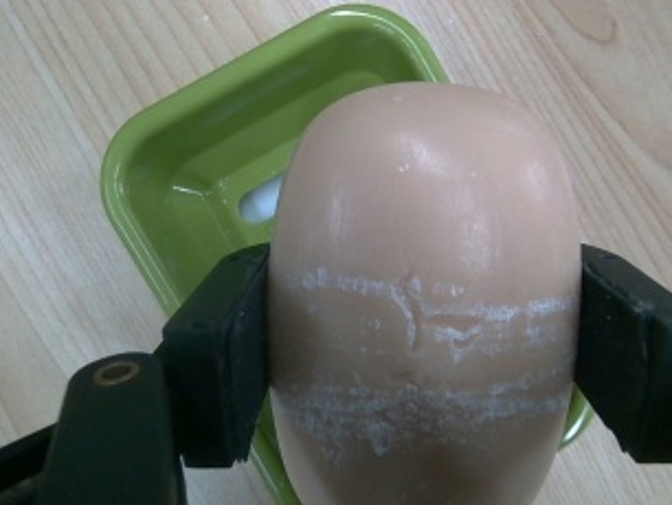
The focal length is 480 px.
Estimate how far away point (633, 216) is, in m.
0.16
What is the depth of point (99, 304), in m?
0.15
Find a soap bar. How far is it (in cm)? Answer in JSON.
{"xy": [424, 268], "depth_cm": 7.1}
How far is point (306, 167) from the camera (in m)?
0.08
